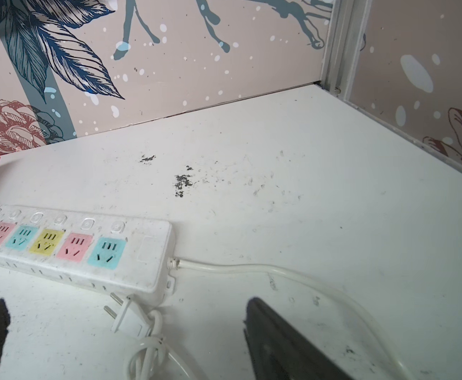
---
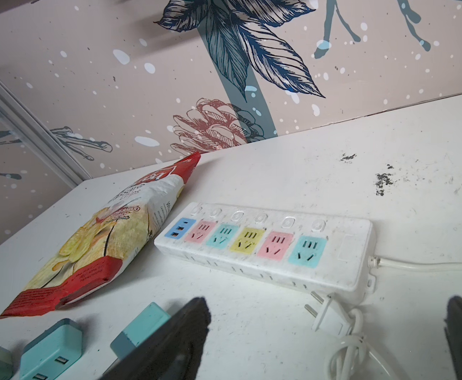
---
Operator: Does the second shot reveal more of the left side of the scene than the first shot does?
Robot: yes
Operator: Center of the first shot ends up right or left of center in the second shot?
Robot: right
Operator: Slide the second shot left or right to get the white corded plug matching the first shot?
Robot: left
